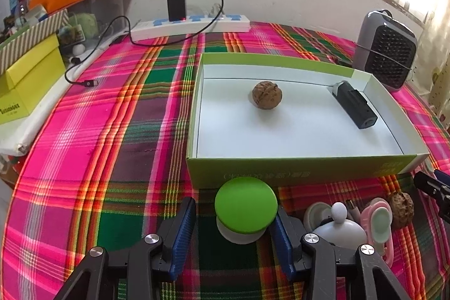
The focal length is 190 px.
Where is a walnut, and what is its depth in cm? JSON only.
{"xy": [266, 94], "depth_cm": 17.2}
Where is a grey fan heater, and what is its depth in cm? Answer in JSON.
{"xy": [376, 30], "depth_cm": 18.6}
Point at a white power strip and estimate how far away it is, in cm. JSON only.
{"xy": [160, 28], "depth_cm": 31.6}
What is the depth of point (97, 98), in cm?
19.7
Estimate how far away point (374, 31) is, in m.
0.19
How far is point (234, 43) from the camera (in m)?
0.30
